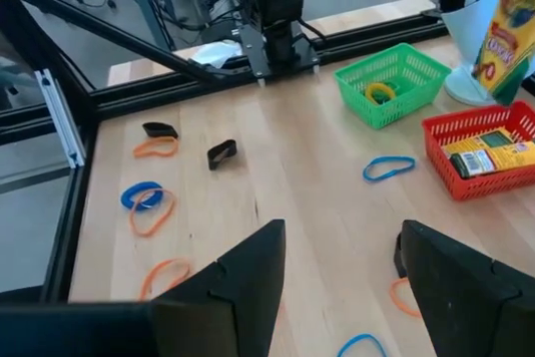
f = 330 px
distance from fingertips to the red basket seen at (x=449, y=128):
39.1 cm
distance from fingertips to the printed cardboard crayon box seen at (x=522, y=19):
28.1 cm
